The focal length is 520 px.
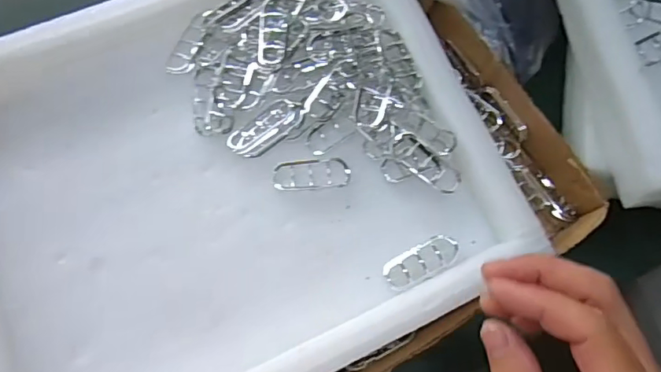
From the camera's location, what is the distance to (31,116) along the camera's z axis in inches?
13.62

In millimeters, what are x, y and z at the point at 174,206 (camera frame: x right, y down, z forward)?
(-106, 14, 350)

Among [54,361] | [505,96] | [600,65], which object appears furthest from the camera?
[505,96]

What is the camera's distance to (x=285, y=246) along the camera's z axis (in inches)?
13.57

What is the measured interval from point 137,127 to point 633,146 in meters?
0.329

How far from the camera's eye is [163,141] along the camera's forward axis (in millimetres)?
358

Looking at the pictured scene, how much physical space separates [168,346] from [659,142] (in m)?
0.330

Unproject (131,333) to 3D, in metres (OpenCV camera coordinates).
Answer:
(-0.126, 0.093, 0.326)

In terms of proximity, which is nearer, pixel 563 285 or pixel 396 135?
pixel 563 285

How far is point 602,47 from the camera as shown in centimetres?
35.1

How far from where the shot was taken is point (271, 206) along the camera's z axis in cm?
34.9

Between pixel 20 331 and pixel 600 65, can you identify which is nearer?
pixel 20 331

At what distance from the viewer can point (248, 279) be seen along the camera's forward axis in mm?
340

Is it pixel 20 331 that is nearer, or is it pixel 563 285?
pixel 563 285

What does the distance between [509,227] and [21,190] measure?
0.321 metres

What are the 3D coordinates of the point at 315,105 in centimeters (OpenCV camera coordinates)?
(-1.0, -5.5, 35.4)

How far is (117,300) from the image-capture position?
331 millimetres

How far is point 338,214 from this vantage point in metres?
0.353

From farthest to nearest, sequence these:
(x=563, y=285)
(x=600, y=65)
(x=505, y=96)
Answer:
(x=505, y=96) > (x=600, y=65) > (x=563, y=285)

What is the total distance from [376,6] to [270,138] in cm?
12.6

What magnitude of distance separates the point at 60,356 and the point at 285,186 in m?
0.173

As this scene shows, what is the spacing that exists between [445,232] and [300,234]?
97 millimetres

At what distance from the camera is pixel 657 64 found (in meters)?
0.357
